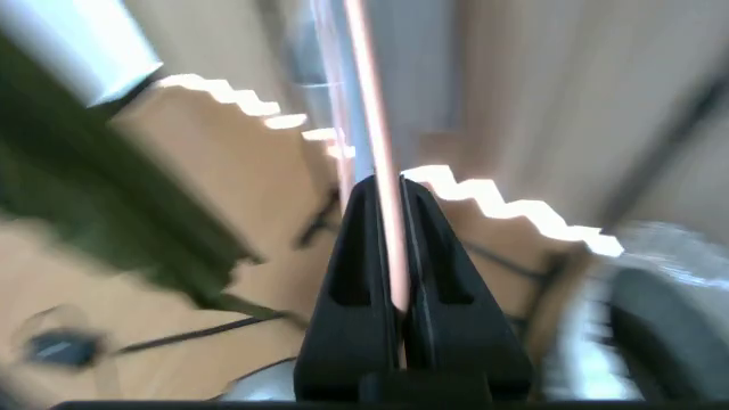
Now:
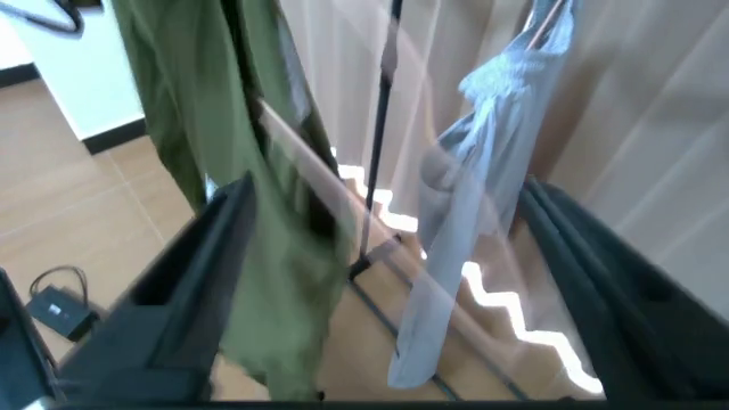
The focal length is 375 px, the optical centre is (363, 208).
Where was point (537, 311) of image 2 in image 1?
[508, 185]
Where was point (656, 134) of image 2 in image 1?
out of view
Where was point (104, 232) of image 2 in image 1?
[78, 262]
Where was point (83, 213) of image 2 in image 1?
[51, 252]
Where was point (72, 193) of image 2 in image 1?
[31, 237]
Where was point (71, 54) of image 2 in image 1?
out of view
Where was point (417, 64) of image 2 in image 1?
out of view
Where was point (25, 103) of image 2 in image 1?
out of view
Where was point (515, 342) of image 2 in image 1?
[496, 220]
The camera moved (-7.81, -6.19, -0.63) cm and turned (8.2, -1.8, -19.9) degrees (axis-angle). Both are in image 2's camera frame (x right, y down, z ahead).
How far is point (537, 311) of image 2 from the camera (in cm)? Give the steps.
In image 1: (508, 185)
Lens distortion: small
Corrected for the turn = (508, 185) rotated by (-8.2, 1.8, 19.9) degrees = (513, 292)
Shift in x = 513 − 537 = -24 px
Pixels from centre = 513 − 363 = 150 px
Depth = (focal length × move right − pixels from centre × move ahead) ÷ shift = (375 × (-7.81) − 150 × (-0.63)) ÷ (-24) = (-2928.75 − (-94.5)) ÷ (-24) = -2834.25 ÷ (-24) = 118.1 cm
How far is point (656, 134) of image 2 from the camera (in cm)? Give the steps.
In image 1: out of view, so can't triangulate
Depth by eye ≈ 67.5 cm
